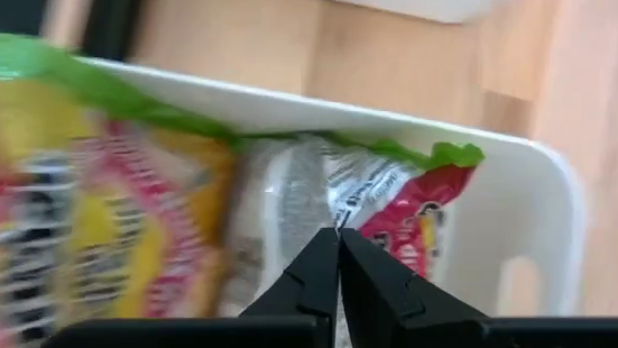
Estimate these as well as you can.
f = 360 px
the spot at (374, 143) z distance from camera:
5.9 inches.
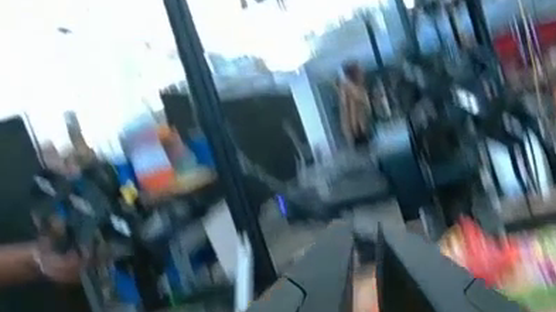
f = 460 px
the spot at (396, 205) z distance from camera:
50.9 inches.
